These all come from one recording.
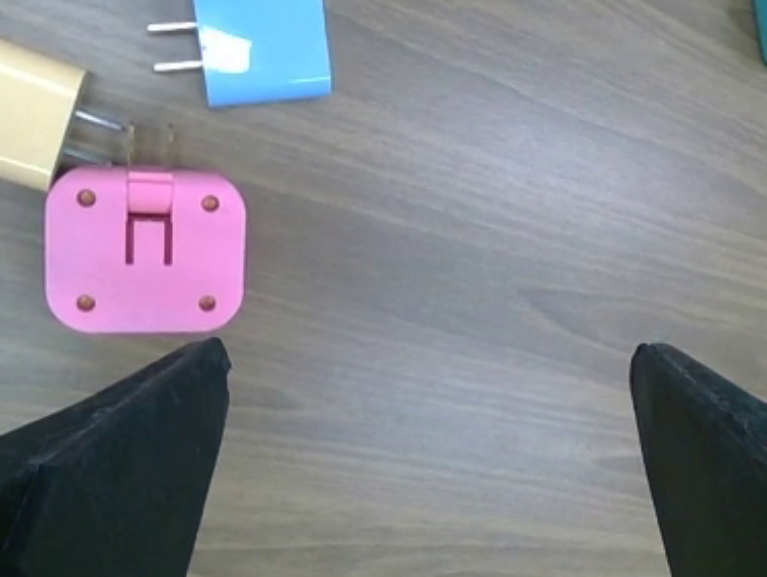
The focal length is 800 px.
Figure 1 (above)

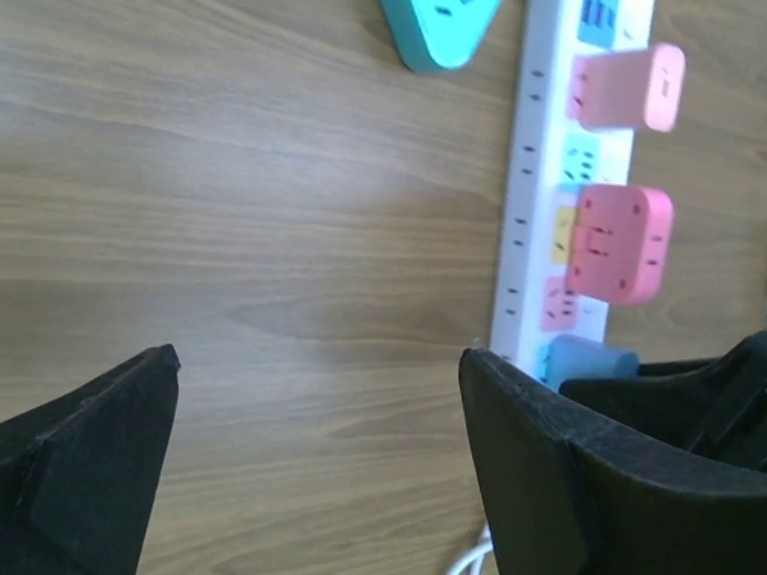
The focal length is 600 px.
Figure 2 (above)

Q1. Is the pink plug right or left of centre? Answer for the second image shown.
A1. right

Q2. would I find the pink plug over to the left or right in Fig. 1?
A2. left

